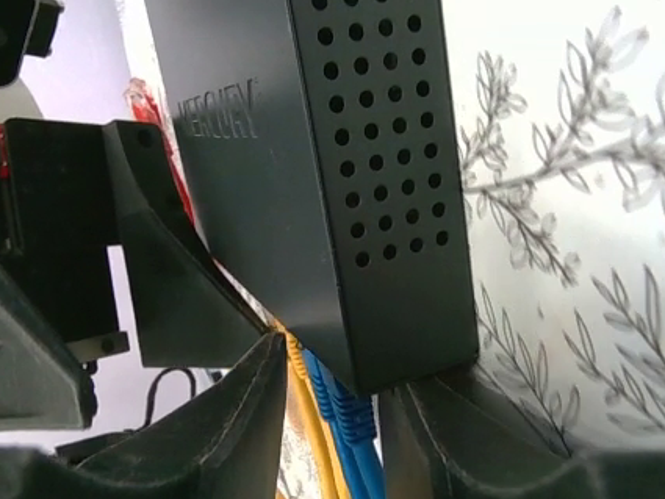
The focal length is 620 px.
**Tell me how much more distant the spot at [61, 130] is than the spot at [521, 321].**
14.0 cm.

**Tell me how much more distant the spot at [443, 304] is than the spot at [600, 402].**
2.4 cm.

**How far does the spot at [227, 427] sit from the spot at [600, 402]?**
5.3 cm.

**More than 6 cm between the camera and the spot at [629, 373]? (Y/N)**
Y.

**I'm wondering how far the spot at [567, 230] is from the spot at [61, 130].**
21.0 cm.

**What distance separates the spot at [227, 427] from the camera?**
8.7 cm.

